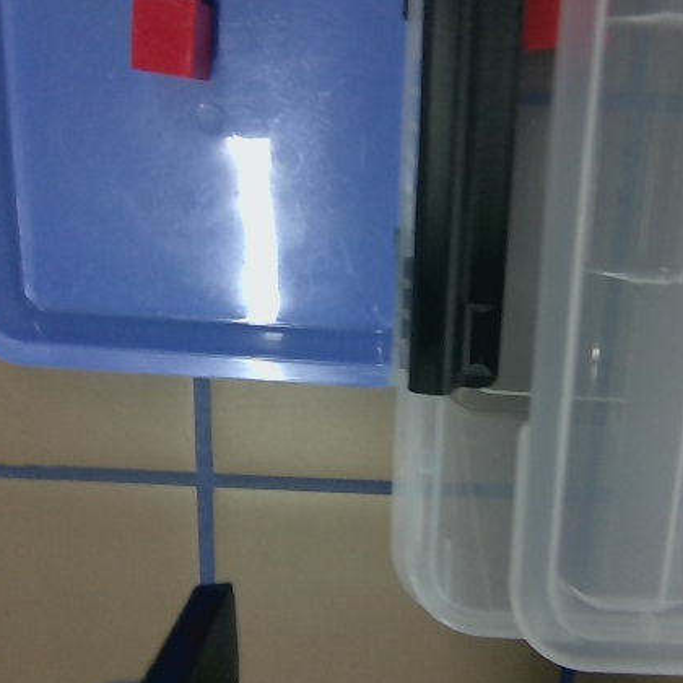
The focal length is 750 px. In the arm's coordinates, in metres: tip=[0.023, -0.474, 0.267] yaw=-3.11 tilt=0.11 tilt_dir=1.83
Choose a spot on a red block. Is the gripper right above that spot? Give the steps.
Red block: pixel (173, 21)
Going straight down, the gripper lands at: (415, 321)
Error right in the image ≈ -0.114 m
Error up in the image ≈ 0.157 m
Image right, in the arm's axes = (cos(yaw), sin(yaw)) = (cos(-3.11), sin(-3.11)) = (-1.000, -0.032)
Image up, in the arm's axes = (-sin(yaw), cos(yaw)) = (0.032, -1.000)
Move = error right · image right + error up · image up = -0.114 · (-1.000, -0.032) + 0.157 · (0.032, -1.000) = (0.119, -0.153) m
New position = tip + move = (0.023, -0.474) + (0.119, -0.153) = (0.142, -0.627) m
Distance to move = √(0.119² + (-0.153)²) = 0.194 m
Lined up (within 0.02 m)? 0.194 ≥ 0.02, so no
